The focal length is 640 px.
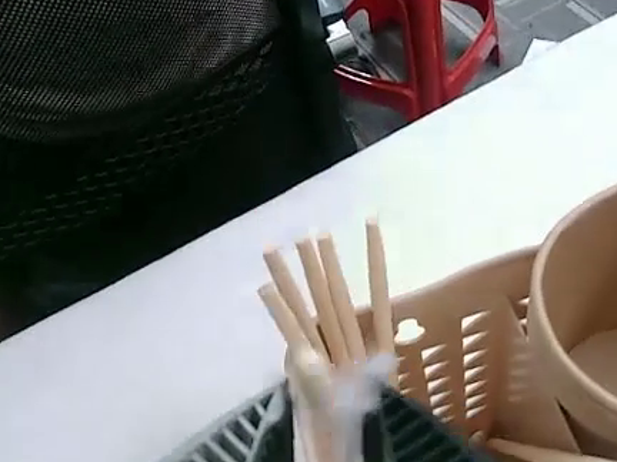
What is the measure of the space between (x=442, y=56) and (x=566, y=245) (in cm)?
116.8

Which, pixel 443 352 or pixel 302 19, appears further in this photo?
pixel 302 19

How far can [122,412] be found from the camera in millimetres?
384

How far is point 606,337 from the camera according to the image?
25.0 centimetres

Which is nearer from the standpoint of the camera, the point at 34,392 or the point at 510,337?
the point at 510,337

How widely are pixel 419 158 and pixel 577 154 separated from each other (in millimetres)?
103

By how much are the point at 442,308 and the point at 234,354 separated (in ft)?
0.64

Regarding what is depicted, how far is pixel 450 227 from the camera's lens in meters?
0.41

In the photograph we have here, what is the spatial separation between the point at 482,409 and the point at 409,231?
6.20 inches

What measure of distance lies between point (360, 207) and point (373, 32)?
1304mm

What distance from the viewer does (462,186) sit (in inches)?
16.83

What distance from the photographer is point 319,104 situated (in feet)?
2.44

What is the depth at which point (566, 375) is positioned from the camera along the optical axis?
171 millimetres

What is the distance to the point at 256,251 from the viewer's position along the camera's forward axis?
0.43 meters

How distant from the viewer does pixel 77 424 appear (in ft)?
1.27

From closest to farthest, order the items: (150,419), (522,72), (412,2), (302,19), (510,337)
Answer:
1. (510,337)
2. (150,419)
3. (522,72)
4. (302,19)
5. (412,2)

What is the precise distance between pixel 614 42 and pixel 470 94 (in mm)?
111

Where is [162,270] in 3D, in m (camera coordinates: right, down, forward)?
(-0.099, 0.027, 0.441)

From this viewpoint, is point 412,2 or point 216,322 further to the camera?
point 412,2

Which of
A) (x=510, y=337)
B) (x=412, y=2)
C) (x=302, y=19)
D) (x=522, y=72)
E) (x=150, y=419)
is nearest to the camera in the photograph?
(x=510, y=337)

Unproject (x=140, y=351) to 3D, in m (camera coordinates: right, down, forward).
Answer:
(-0.106, 0.076, 0.407)

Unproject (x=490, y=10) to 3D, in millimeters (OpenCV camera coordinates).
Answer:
(403, -487, 1452)

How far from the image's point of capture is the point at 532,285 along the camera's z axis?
18.1 centimetres
